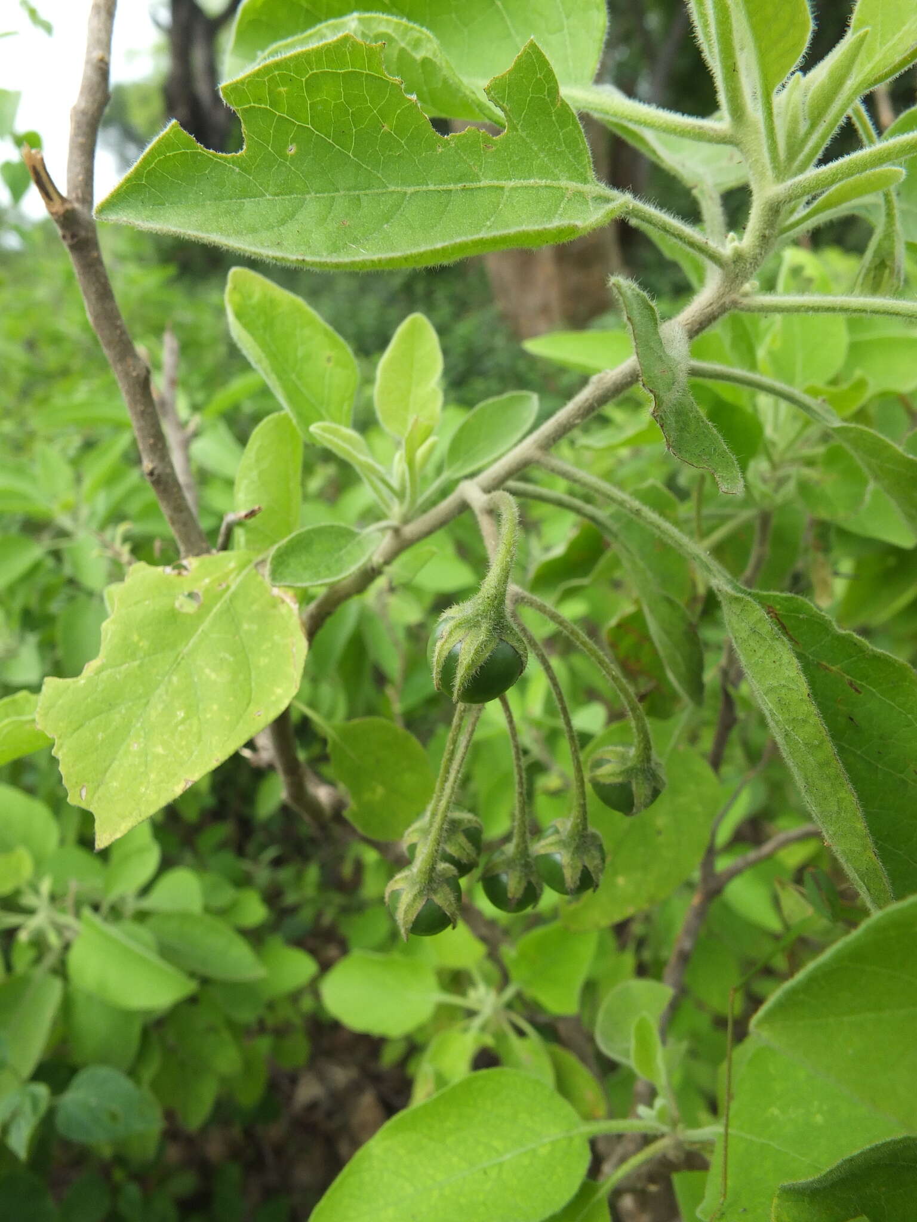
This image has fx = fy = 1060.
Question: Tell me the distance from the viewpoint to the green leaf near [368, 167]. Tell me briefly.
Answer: From the viewpoint of this photo, the green leaf near [368, 167] is 12.8 cm away.

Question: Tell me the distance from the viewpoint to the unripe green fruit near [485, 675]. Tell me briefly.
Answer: From the viewpoint of this photo, the unripe green fruit near [485, 675] is 14.0 cm away.

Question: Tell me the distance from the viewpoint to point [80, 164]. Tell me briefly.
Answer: From the viewpoint of this photo, point [80, 164] is 16.4 cm away.

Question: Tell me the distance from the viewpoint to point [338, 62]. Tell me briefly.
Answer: From the viewpoint of this photo, point [338, 62] is 12.5 cm away.

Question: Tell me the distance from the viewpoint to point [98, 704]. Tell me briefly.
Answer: From the viewpoint of this photo, point [98, 704] is 15.0 cm away.

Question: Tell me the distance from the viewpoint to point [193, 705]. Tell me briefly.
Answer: From the viewpoint of this photo, point [193, 705] is 15.1 cm away.

